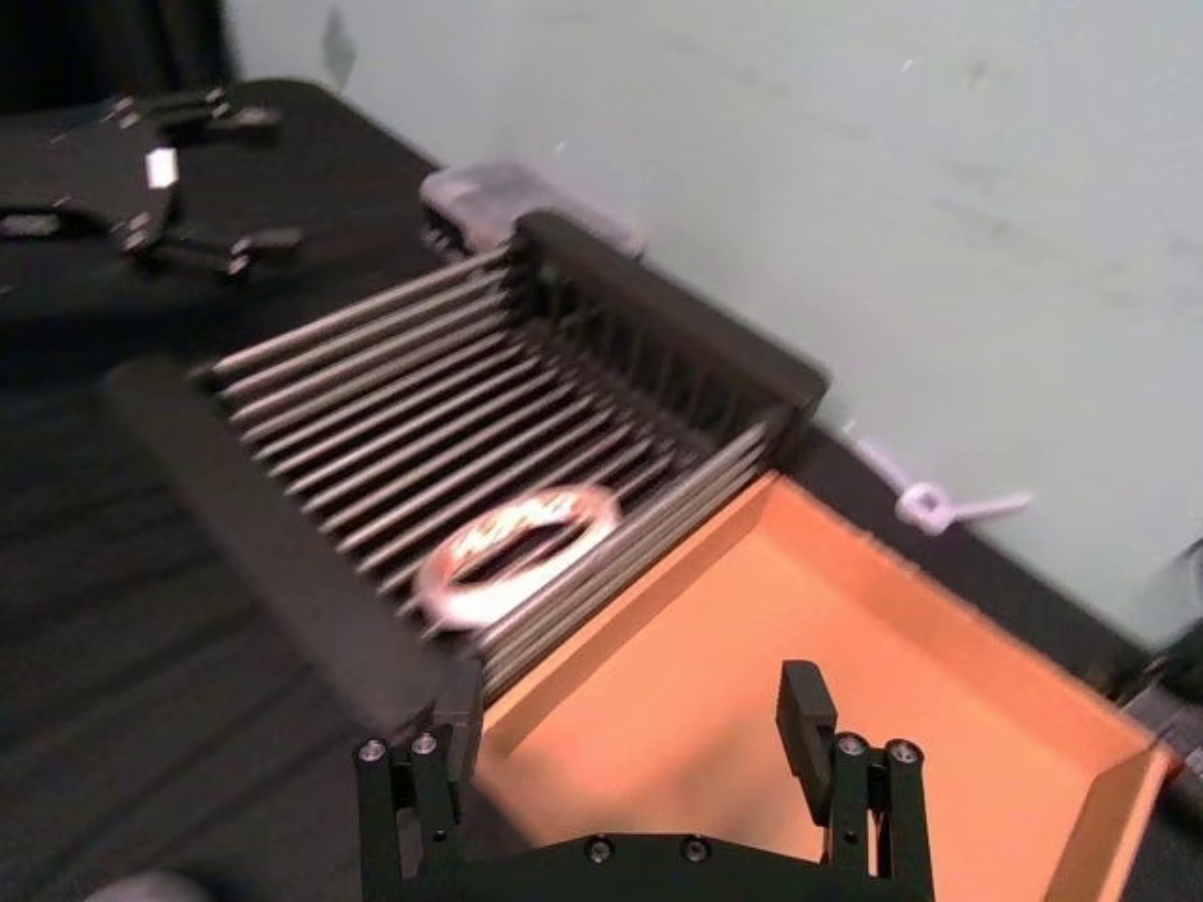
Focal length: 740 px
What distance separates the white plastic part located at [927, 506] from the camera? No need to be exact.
~17 in
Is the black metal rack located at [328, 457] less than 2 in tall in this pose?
No
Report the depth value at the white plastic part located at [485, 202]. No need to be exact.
~21 in
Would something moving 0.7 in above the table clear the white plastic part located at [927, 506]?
No
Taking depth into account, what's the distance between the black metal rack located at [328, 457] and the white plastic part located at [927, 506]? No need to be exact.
~13 in
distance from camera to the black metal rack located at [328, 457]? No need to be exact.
~16 in
